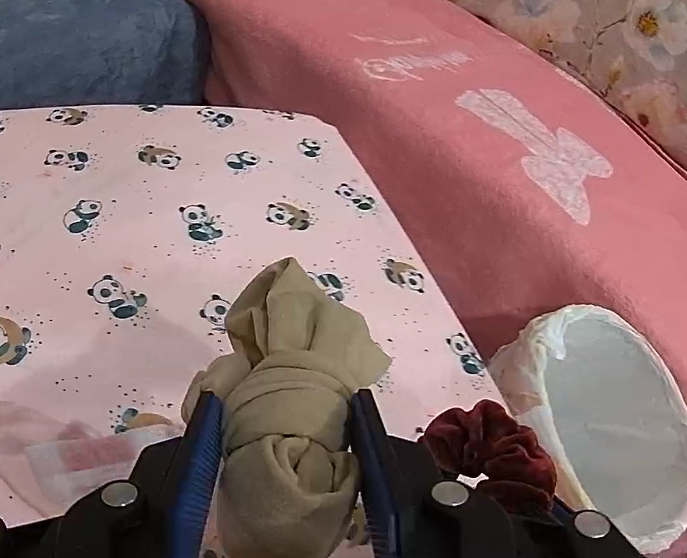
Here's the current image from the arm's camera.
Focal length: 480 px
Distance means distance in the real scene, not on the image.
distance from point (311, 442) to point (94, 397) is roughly 0.170 m
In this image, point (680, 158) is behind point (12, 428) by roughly 0.662 m.
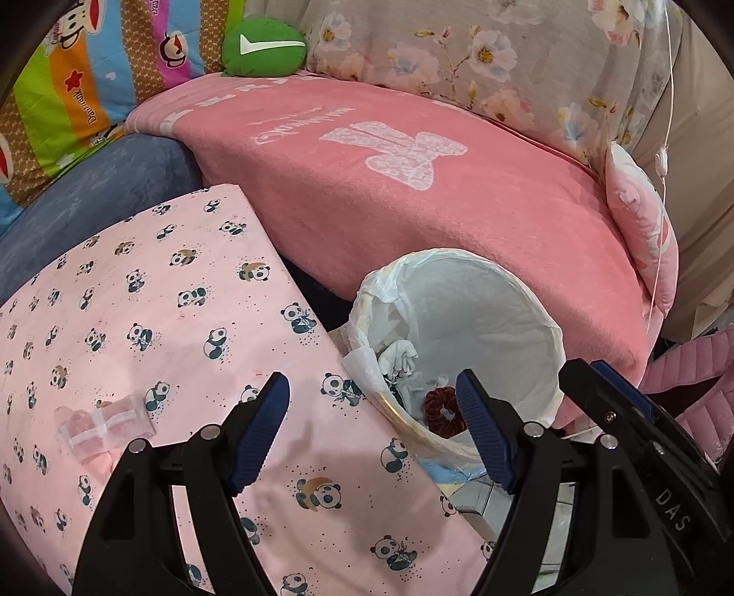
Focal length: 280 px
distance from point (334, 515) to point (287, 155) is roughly 0.454 m
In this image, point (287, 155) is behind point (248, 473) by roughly 0.314 m.
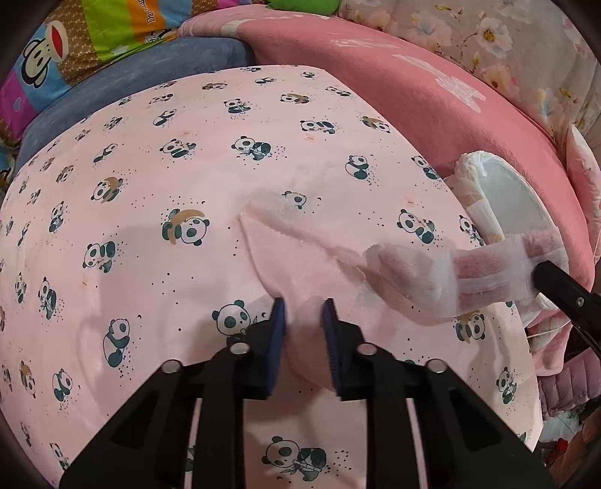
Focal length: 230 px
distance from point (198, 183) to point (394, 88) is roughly 0.365 m
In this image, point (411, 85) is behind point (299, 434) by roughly 0.200 m.
